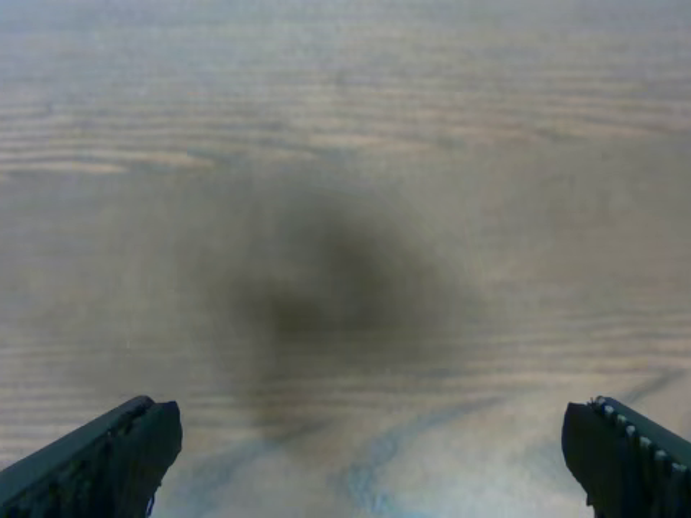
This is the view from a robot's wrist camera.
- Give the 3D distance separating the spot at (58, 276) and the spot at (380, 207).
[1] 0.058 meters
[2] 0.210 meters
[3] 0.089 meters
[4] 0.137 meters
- [2]
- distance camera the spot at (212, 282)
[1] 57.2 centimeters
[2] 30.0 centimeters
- [2]
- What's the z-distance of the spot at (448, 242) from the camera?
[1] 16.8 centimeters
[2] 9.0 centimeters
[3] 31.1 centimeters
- [3]
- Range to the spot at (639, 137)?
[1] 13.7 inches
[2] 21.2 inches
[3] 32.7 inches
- [1]
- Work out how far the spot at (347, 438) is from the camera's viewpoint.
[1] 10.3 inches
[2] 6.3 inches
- [1]
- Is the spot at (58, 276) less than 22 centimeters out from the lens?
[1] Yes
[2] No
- [2]
